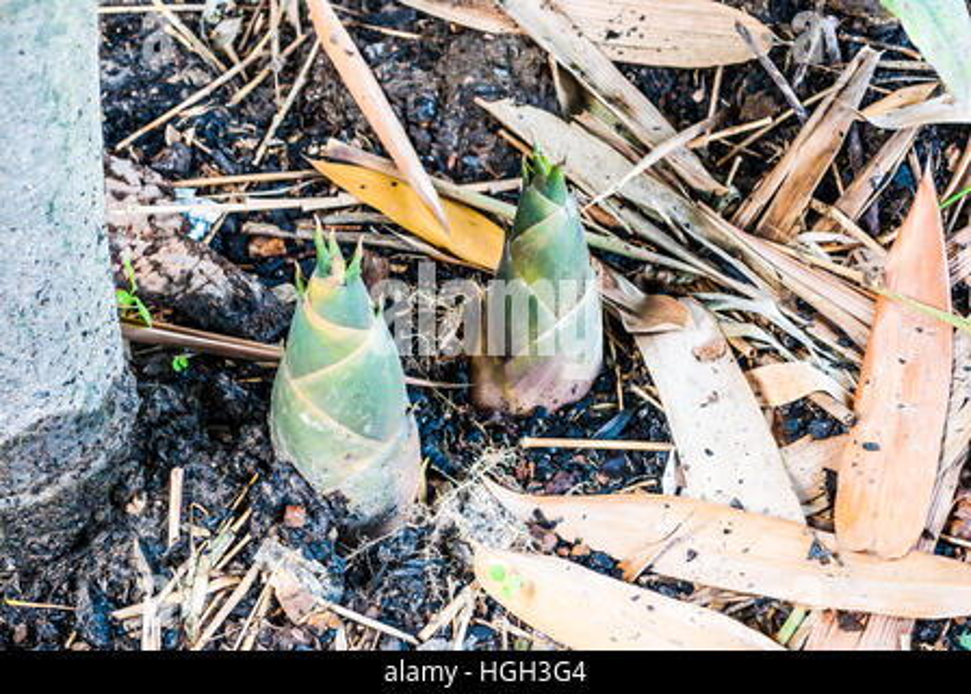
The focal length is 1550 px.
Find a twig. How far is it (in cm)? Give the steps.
Position in the image: (191, 100)
Endpoints: (115, 150), (265, 40)
Size in pixels = sqrt((265 - 115)^2 + (150 - 40)^2) = 186 px
Real size ≈ 8.4 cm
Distance = focal length * real size / size in pixels = 1550 * 8.4 / 186 = 70.0 cm
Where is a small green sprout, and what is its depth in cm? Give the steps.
Position in the image: (133, 298)
Endpoints: (126, 256), (148, 326)
Size in pixels = sqrt((148 - 126)^2 + (326 - 256)^2) = 73 px
Real size ≈ 2.9 cm
Distance = focal length * real size / size in pixels = 1550 * 2.9 / 73 = 61.6 cm
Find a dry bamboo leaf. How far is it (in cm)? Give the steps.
Position in the image: (902, 397)
Endpoints: (876, 549), (928, 172)
Size in pixels = sqrt((928 - 876)^2 + (549 - 172)^2) = 381 px
Real size ≈ 15.2 cm
Distance = focal length * real size / size in pixels = 1550 * 15.2 / 381 = 61.8 cm
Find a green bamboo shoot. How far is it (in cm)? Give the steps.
Position in the image: (345, 397)
Endpoints: (317, 237), (369, 528)
Size in pixels = sqrt((369 - 317)^2 + (528 - 237)^2) = 296 px
Real size ≈ 10.2 cm
Distance = focal length * real size / size in pixels = 1550 * 10.2 / 296 = 53.4 cm
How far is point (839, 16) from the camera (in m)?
0.692
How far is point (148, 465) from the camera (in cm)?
57.9
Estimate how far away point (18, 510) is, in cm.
54.5
